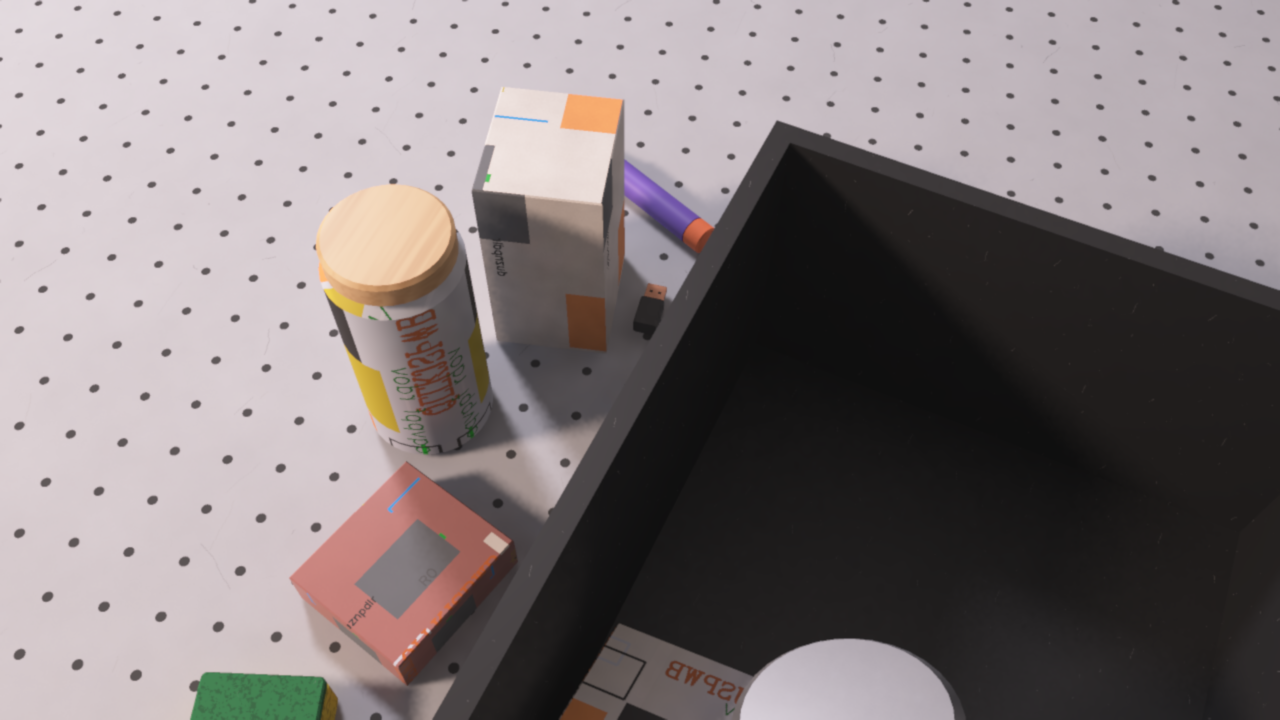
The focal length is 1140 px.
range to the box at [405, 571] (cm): 56.3
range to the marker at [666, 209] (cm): 70.8
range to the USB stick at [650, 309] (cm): 67.4
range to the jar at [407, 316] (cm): 51.9
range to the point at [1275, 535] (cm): 55.2
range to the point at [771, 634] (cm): 57.2
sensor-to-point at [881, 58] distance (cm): 81.1
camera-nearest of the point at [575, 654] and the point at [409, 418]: point at [575, 654]
